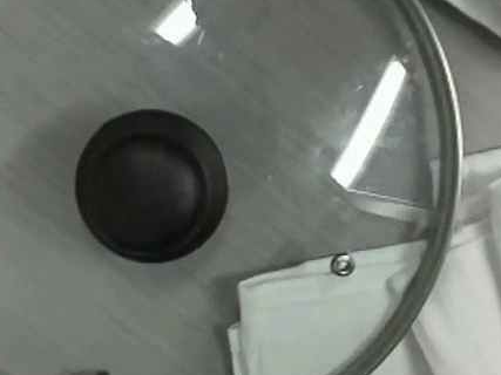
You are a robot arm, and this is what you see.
Query: In the real world, how wide is the dark round knob? (in mm) No need to be exact.
Result: 55
Query: please estimate depth for the lid near (164, 121)
(in mm) No need to be exact.
Result: 317
Query: Compute the norm of the vector from the lid near (164, 121) to the dark round knob near (149, 179). (in mm) No need to be exact.
Result: 24
